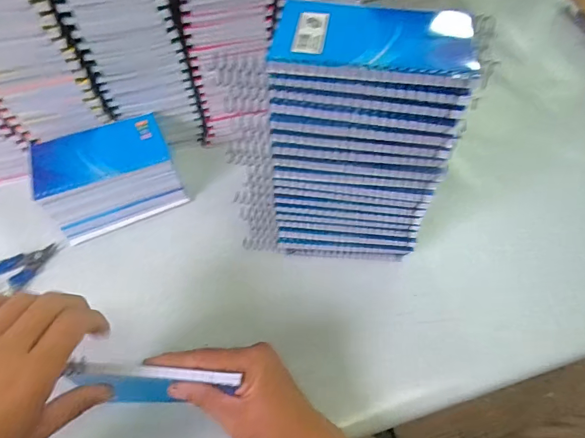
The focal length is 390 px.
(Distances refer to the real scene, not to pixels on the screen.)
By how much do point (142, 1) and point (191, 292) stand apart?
0.891ft

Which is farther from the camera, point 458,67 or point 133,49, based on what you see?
point 133,49

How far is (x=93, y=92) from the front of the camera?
402 mm

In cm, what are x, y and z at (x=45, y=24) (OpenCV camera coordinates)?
(-21.4, -17.0, 33.8)

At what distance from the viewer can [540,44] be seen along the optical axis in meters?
0.668

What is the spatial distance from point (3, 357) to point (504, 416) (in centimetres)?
109.4

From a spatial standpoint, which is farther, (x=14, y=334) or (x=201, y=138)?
(x=201, y=138)

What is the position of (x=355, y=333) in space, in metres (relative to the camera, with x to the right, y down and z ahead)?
(0.058, 0.105, 0.366)

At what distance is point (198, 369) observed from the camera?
0.272m

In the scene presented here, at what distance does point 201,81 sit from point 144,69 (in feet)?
0.202

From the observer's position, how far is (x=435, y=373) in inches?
13.59

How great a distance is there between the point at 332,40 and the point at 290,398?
0.251 meters

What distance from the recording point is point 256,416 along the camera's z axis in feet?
0.903

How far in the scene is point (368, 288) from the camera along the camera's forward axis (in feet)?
1.282

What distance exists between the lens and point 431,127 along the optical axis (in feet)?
0.858

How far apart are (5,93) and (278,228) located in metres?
0.292

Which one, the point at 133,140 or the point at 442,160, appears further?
the point at 133,140

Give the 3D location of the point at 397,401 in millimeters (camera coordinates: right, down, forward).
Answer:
(89, 155, 338)

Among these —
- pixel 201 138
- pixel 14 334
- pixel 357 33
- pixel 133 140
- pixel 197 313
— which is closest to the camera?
pixel 14 334

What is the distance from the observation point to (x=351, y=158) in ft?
0.966

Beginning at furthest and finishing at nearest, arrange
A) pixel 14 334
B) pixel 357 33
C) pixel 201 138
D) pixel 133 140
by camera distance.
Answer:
pixel 201 138 > pixel 133 140 > pixel 357 33 > pixel 14 334

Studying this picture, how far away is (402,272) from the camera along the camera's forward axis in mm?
407

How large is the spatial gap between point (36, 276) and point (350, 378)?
0.321 meters
